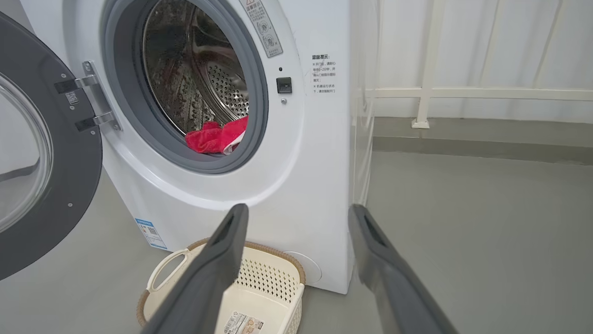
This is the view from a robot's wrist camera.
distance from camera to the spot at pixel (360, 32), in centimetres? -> 32.7
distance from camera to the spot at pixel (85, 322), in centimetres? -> 55.8
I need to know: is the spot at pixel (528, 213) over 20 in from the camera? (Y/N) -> Y
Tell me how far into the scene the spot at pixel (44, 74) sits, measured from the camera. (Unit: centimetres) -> 40.3
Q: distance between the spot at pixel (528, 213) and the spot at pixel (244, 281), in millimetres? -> 787
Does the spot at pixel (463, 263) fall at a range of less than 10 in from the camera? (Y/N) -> N
